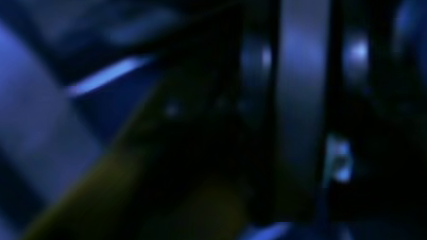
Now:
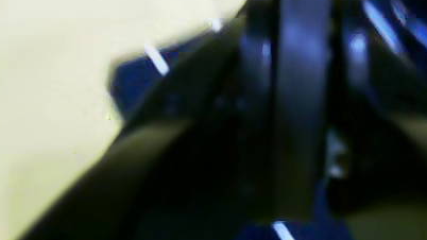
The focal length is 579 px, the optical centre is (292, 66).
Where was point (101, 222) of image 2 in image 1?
on the gripper
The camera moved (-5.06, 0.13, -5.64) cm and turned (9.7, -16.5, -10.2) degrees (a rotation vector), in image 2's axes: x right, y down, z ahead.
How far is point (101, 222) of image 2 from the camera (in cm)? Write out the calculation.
Match in image 1: it moves with the camera, so can't triangulate
Estimated depth: about 6.5 cm
